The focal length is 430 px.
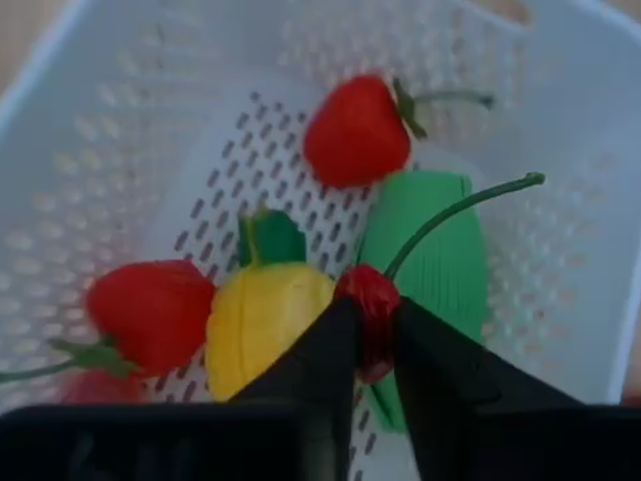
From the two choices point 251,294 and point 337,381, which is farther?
point 251,294

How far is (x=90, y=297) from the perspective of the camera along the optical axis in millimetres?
157

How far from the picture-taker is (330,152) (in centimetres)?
18.0

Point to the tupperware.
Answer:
(625, 174)

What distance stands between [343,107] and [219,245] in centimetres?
7.6

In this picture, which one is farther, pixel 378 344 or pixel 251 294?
pixel 251 294

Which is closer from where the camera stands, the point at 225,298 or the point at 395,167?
the point at 225,298

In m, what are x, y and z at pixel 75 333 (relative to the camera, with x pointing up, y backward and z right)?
(-0.034, -0.160, -0.090)

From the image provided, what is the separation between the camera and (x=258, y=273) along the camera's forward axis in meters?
0.149

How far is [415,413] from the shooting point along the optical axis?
8.4cm

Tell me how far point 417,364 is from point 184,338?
10.3 cm

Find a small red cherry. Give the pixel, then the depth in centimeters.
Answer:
(367,301), 10.1 centimeters

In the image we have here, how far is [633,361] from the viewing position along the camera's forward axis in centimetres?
19.4

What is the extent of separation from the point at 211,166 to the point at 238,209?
22 mm

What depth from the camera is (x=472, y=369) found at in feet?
0.220

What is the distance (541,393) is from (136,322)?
0.134 m

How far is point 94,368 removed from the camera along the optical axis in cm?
15.6

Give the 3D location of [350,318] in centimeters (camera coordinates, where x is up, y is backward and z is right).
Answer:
(-1.6, -9.1, 0.6)

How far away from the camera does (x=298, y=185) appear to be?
191 millimetres
